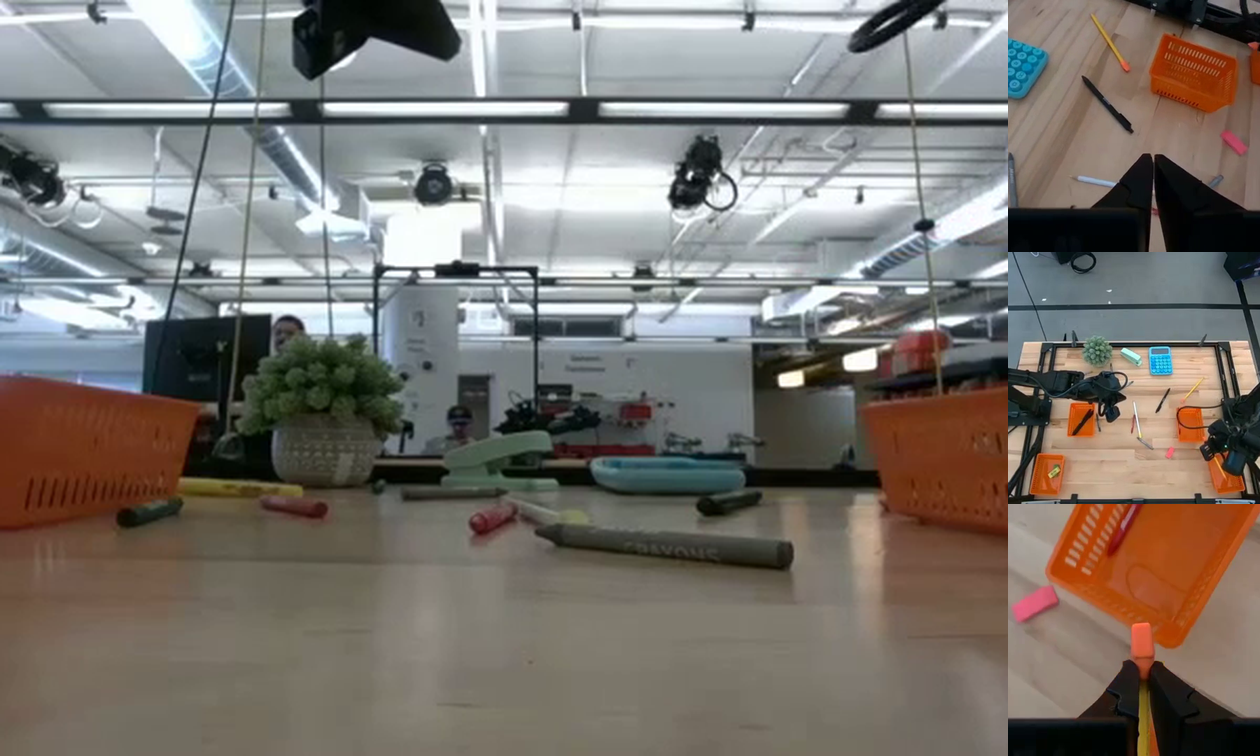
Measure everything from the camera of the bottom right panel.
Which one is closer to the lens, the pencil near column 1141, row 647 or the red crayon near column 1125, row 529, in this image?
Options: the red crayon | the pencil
the pencil
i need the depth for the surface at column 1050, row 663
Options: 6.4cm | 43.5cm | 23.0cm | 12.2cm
23.0cm
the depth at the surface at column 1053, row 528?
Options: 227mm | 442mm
227mm
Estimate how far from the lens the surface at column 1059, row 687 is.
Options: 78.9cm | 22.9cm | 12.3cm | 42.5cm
22.9cm
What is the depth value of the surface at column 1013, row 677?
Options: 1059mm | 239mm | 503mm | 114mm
239mm
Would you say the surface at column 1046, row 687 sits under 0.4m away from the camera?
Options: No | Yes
Yes
